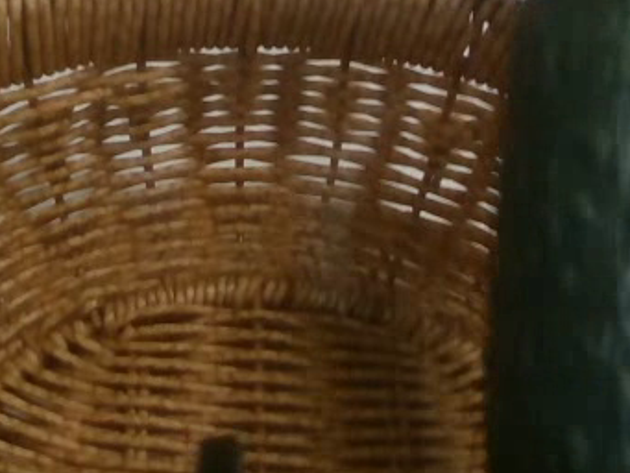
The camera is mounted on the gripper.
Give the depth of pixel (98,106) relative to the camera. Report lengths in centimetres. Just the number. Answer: 26.9
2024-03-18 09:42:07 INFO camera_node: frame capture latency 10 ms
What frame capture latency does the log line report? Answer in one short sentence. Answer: The log line reports a frame capture latency of 10 ms.
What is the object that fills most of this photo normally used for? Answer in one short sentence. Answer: It is normally used for holding or carrying things.
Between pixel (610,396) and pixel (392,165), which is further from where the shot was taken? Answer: pixel (392,165)
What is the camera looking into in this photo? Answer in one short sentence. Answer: It is looking into a woven wicker basket.
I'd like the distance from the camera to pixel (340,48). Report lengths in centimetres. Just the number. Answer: 26.6
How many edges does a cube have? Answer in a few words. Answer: Twelve edges
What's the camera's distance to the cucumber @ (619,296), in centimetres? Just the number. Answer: 16.1
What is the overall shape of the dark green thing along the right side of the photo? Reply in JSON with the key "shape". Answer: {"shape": "long and straight-sided"}
